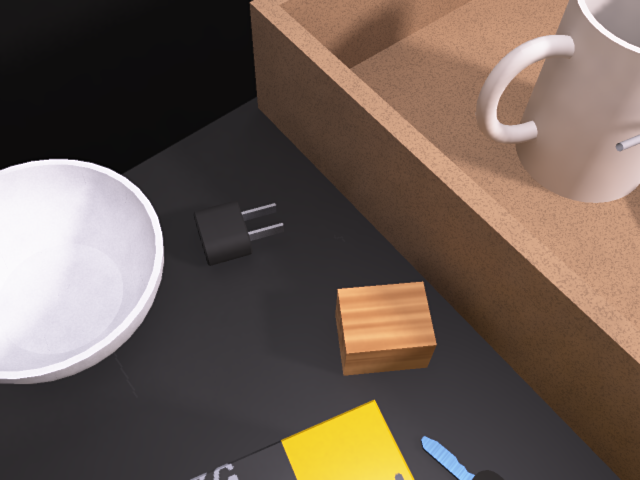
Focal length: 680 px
Q1. What's the camera's distance to the mug at [576, 102]? I need it in centimeters.
A1. 31.9 cm

Q2. Distance between the block at [384, 328] and the bowl at [72, 267] please
I need it in centimeters.
A2. 15.7 cm

Q3. Give me the range from the camera to the bowl at [72, 267]. I need it in centimeters.
A3. 33.7 cm

Q4. what is distance between the mug at [576, 102] and the plug at [230, 230]
I need it in centimeters.
A4. 17.5 cm

Q5. Depth estimate for the block at [384, 328], please. I need it in centimeters.
A5. 29.8 cm

